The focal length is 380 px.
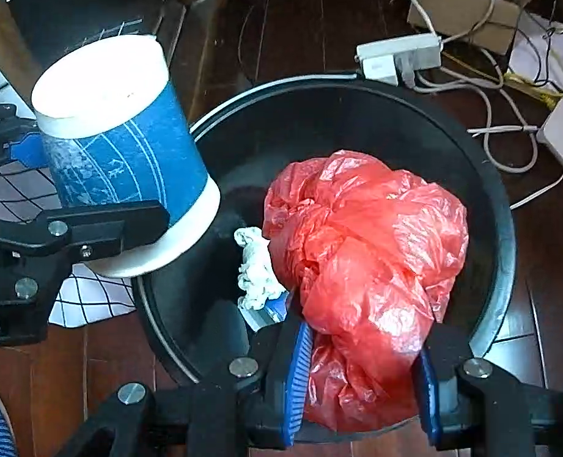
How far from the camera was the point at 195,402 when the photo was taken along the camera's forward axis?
0.071m

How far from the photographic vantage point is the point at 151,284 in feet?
0.733

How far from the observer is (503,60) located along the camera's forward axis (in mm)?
523

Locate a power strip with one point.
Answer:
(401, 55)

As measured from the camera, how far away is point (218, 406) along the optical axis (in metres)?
0.069

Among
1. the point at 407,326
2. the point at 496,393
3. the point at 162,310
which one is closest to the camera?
the point at 496,393

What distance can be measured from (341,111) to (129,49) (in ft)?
0.612

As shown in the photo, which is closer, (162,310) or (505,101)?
(162,310)

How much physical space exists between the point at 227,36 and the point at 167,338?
0.636 metres

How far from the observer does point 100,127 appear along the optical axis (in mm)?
108

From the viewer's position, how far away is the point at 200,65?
50.8cm

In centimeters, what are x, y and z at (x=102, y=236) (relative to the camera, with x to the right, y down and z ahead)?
(-6.2, 0.4, 11.9)

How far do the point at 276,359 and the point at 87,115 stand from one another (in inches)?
3.53

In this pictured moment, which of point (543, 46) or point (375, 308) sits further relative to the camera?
point (543, 46)

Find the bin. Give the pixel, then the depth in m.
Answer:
[494, 206], 0.200 m

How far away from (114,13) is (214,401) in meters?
0.810

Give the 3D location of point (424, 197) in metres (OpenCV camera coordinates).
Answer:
(0.042, -0.009, 0.105)

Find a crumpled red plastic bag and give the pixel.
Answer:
[370, 249]

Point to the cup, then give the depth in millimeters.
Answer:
(120, 151), 118 millimeters

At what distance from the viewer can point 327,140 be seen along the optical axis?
1.012ft

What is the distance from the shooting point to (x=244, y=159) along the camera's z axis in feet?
1.030
